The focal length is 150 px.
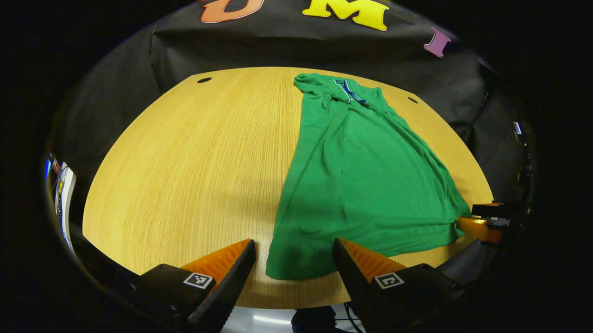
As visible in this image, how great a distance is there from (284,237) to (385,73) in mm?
807

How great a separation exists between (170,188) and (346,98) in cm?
38.0

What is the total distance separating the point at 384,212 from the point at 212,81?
59.7 cm

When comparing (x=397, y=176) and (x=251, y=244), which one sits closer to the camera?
(x=251, y=244)

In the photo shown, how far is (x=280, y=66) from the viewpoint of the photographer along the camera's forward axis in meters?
0.487

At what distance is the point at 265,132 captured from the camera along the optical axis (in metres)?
0.220

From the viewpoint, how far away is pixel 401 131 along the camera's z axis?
24.3 centimetres

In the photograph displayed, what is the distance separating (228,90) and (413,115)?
552mm

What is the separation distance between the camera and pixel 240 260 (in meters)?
0.083

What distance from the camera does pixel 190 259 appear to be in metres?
0.103

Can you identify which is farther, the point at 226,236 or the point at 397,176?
the point at 397,176

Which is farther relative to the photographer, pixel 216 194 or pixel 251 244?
pixel 216 194

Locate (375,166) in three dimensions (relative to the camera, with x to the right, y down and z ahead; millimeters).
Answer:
(115, -4, 194)

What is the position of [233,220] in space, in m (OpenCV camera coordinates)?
(-0.067, 0.063, 0.140)

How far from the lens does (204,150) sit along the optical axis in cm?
19.2

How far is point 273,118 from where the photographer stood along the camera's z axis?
0.797ft

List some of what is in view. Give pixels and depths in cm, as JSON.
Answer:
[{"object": "green shirt", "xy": [356, 180], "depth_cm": 17.8}, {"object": "wooden table", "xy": [194, 152], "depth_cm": 18.7}]

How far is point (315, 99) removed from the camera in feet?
0.941
